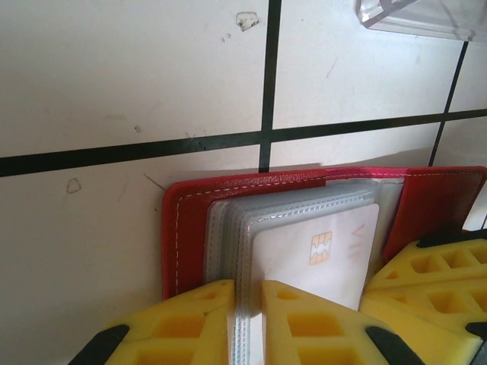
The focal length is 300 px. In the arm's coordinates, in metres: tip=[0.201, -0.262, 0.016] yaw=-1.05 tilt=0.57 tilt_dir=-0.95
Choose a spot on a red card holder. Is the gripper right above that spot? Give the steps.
Red card holder: pixel (438, 195)
Going straight down, the gripper lands at: (246, 293)
Error right in the image ≈ 0.102 m
Error up in the image ≈ 0.009 m
Image right, in the arm's axes = (cos(yaw), sin(yaw)) = (cos(-1.05), sin(-1.05)) = (0.498, -0.867)
Image up, in the arm's axes = (-sin(yaw), cos(yaw)) = (0.867, 0.498)
Move = error right × image right + error up × image up = 0.102 × (0.498, -0.867) + 0.009 × (0.867, 0.498) = (0.059, -0.084) m
New position = tip + move = (0.201, -0.262) + (0.059, -0.084) = (0.260, -0.346) m
Distance to move = √(0.059² + (-0.084)²) = 0.103 m
Lined up (within 0.02 m)? 0.103 ≥ 0.02, so no
